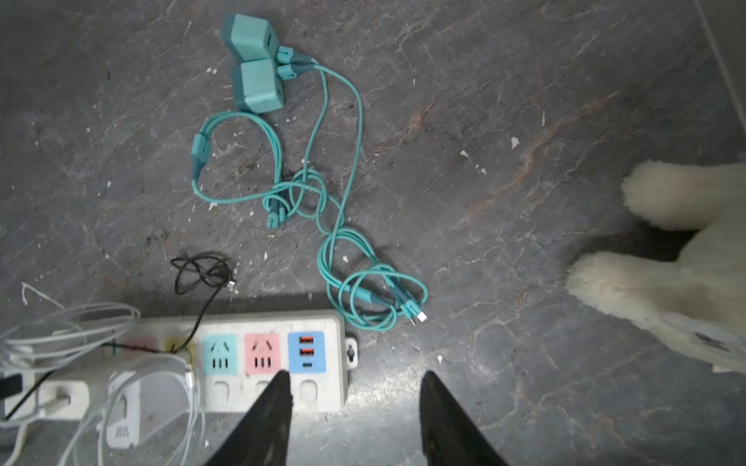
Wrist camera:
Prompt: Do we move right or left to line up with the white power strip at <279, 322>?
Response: Left.

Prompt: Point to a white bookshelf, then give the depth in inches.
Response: Not found.

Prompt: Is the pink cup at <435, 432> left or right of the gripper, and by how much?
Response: Not in the image.

